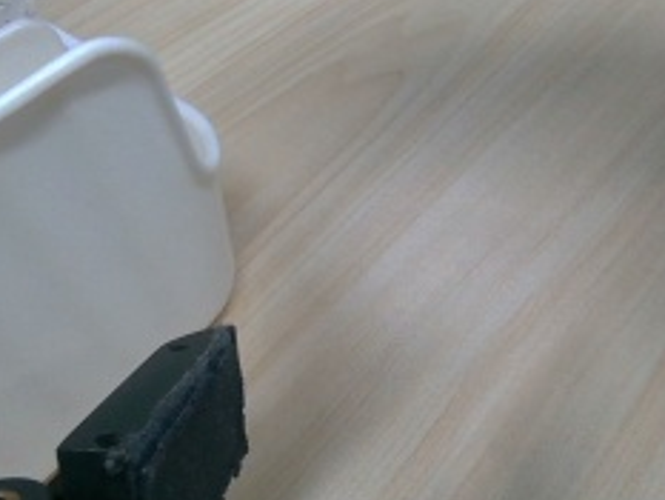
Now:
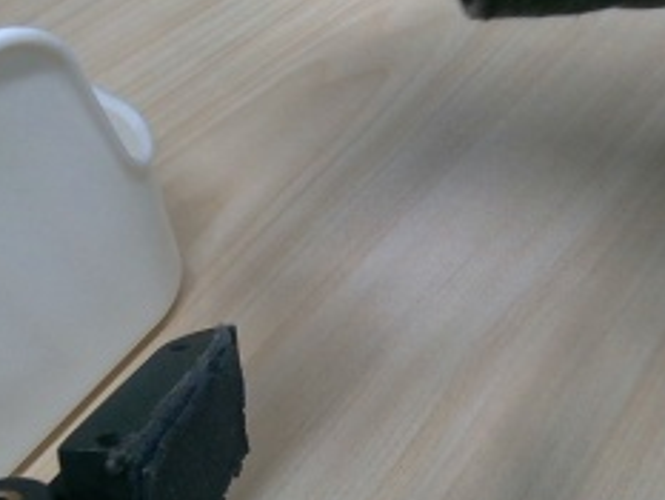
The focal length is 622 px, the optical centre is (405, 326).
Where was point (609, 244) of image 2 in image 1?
[622, 244]
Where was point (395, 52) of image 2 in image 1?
[413, 54]
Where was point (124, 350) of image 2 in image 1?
[148, 339]
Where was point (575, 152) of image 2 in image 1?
[589, 154]
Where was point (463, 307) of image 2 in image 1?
[479, 303]
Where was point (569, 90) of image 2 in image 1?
[584, 93]
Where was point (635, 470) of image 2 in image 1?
[646, 465]
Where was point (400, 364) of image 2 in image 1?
[417, 358]
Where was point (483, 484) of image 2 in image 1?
[497, 476]
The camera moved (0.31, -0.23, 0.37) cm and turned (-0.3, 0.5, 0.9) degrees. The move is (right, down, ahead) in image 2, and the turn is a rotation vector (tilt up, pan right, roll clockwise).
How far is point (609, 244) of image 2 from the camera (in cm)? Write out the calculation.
In image 1: (622, 244)
Lens distortion: small
Without the rotation = (622, 244) rotated by (0.3, -0.5, -0.9) degrees = (615, 238)
Parallax in x = 615 - 609 = 6 px, too small to triangulate
Depth by eye ~ 18.9 cm
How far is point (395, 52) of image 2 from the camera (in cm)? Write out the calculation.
In image 1: (413, 54)
Lens distortion: small
Without the rotation = (413, 54) rotated by (0.3, -0.5, -0.9) degrees = (403, 50)
Parallax in x = 403 - 395 = 8 px, too small to triangulate
Depth by eye ~ 23.5 cm
